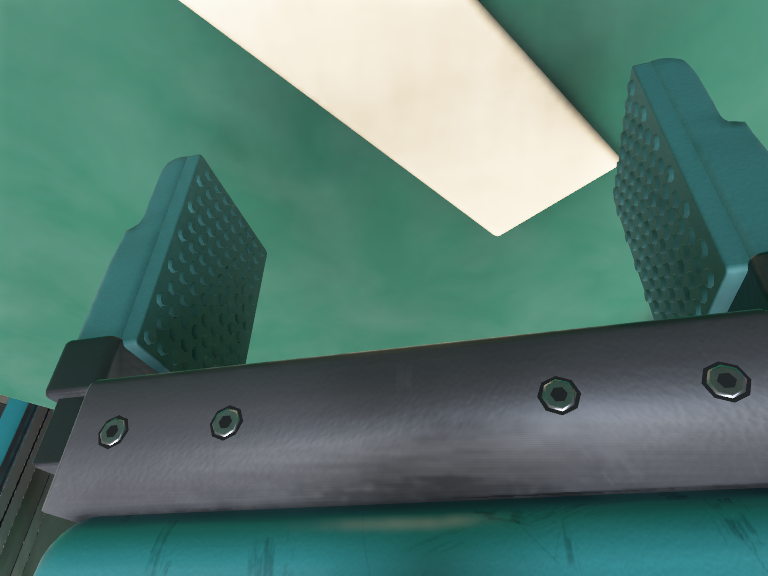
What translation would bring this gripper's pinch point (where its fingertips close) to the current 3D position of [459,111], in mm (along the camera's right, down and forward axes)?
(14, -23, 22)

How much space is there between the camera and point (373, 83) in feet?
0.47

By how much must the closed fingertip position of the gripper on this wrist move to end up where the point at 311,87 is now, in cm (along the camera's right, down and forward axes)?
(-2.8, -2.8, 1.7)

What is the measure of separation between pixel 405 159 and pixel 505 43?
45mm

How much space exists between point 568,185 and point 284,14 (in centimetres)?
10.2

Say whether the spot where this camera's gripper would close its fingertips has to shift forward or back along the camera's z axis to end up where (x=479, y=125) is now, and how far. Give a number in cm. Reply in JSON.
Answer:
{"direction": "forward", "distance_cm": 2.6}

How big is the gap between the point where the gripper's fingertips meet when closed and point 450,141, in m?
0.04

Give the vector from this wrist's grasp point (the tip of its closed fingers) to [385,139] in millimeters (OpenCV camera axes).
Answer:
(-7, -18, 30)

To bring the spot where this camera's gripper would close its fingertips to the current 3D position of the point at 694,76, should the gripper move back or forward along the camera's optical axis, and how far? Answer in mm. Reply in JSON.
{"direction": "back", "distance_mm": 31}

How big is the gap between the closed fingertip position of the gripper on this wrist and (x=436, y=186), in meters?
0.05

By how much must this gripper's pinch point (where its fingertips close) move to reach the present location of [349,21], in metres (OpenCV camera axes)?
(-0.016, -0.039, 0.001)

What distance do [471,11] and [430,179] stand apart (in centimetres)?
5.5

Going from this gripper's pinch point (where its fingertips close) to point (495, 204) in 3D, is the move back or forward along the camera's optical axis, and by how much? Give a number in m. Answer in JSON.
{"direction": "forward", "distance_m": 0.052}

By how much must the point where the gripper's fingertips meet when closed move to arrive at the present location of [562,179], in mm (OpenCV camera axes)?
(51, -8, 42)

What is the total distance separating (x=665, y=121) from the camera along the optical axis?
9.2 centimetres

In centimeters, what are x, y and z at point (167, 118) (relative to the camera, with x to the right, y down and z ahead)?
(-6.7, -5.2, 16.0)

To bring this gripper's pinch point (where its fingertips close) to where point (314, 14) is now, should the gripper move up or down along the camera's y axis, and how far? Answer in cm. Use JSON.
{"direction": "up", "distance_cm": 4.0}

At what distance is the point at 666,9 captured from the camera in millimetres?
131

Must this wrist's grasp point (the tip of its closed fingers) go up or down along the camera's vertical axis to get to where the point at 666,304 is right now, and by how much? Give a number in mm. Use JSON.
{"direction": "down", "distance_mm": 31}

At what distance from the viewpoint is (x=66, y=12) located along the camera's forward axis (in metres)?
0.13
